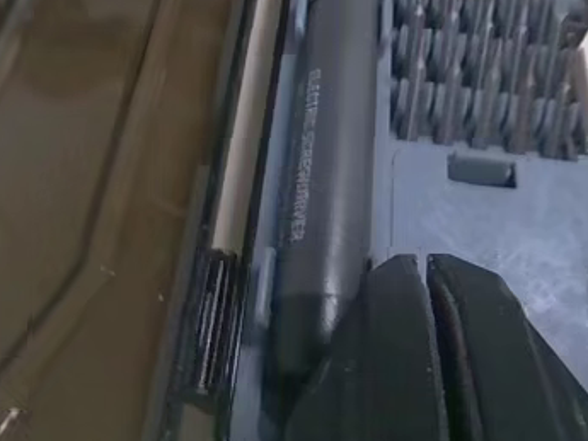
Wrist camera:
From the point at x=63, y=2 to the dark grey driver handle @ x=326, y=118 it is 8 centimetres.
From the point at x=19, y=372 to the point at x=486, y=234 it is 8 centimetres.
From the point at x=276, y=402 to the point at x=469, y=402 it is 5 centimetres.
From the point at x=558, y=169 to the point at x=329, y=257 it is 5 centimetres.
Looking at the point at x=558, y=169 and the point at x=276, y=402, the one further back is the point at x=558, y=169.
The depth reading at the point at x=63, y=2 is 17 centimetres.
